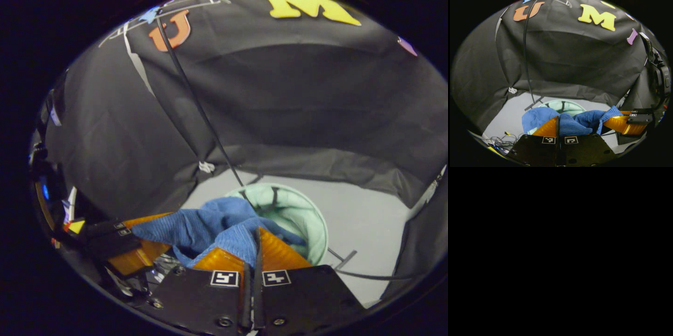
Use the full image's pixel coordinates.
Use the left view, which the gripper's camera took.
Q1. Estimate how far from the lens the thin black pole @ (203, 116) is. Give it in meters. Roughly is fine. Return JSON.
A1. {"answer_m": 0.57}

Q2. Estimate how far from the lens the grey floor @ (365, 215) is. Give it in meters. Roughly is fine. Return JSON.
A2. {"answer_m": 0.52}

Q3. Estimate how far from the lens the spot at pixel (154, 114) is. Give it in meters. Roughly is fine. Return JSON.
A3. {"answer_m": 0.86}

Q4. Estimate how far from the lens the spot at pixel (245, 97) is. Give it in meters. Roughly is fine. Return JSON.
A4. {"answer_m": 0.61}

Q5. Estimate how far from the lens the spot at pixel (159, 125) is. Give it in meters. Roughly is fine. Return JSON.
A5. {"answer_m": 0.91}

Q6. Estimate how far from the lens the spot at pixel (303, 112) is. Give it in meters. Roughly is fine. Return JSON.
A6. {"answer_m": 0.56}

